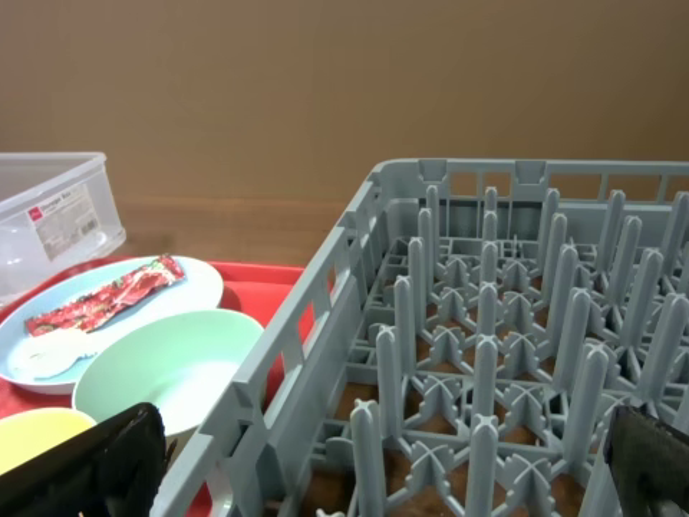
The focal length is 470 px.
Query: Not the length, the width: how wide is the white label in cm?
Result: 6.3 cm.
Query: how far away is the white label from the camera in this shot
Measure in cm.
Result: 48.3 cm.
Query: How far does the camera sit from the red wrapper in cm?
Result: 41.0 cm.
